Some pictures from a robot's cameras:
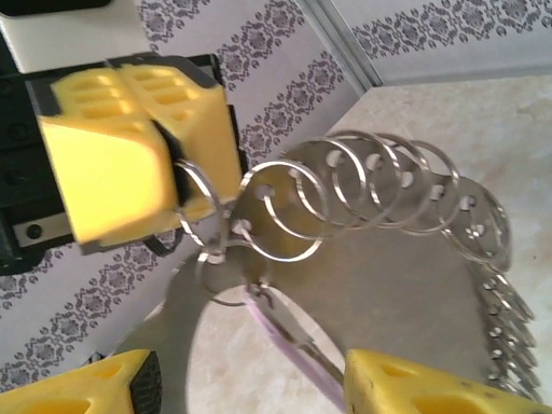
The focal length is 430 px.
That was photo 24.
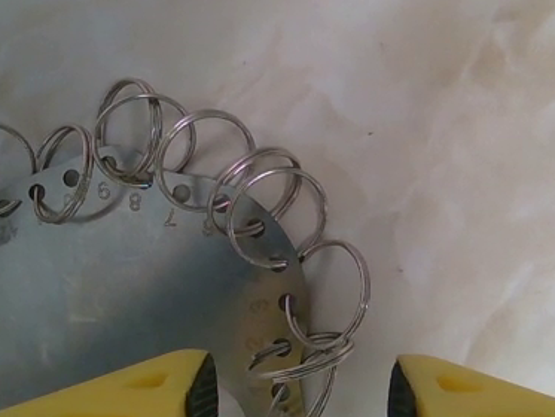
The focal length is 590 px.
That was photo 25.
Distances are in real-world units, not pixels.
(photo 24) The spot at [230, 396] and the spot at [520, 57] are 0.549 m apart.
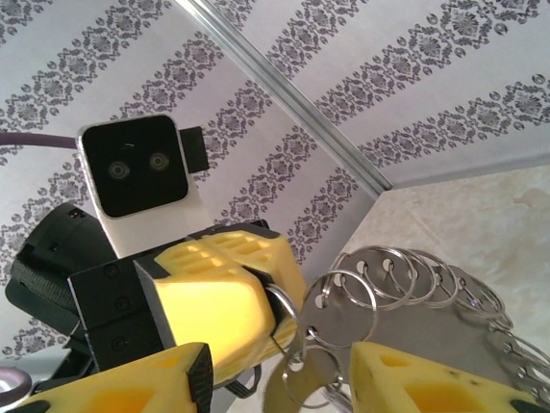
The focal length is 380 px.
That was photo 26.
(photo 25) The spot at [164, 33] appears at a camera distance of 0.138 m.
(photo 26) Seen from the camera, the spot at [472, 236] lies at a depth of 0.498 m.
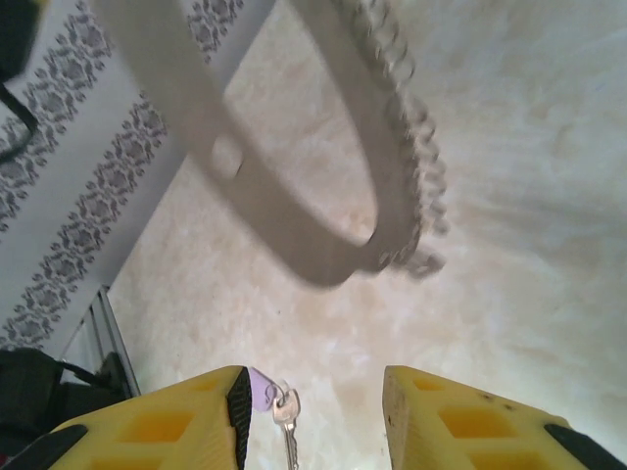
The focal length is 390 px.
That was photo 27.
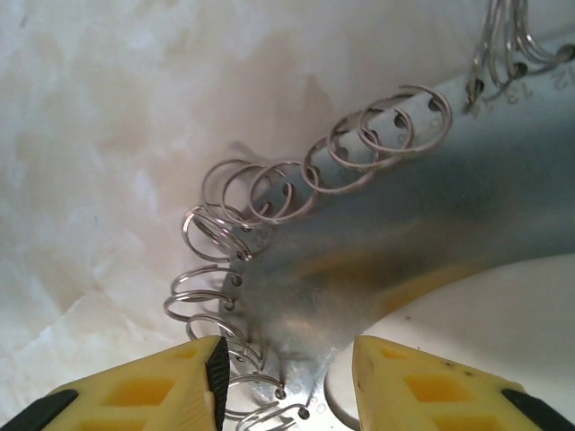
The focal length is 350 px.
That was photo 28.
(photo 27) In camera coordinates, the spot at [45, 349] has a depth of 0.674 m.
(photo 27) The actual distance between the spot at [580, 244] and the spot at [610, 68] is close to 0.108 m.
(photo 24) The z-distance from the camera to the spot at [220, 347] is 0.528 m.
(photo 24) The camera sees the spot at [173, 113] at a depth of 0.107 m.
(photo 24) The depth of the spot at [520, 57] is 0.562 m.
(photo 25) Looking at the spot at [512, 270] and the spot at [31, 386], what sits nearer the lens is the spot at [512, 270].
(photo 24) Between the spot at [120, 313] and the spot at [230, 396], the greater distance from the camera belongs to the spot at [120, 313].
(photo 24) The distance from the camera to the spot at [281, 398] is 0.407 m.
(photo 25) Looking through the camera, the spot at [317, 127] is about 0.131 m away.
